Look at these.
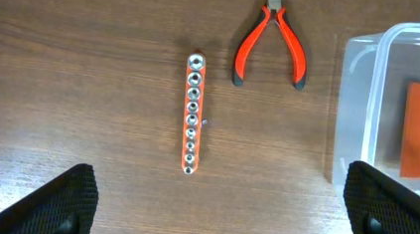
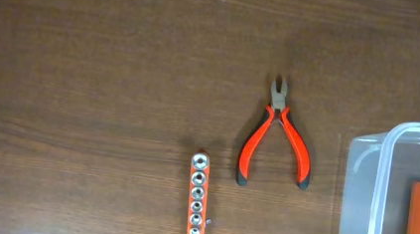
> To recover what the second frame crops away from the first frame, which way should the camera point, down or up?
Down.
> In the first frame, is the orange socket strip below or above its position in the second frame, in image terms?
Above.
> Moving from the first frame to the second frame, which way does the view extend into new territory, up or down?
Up.
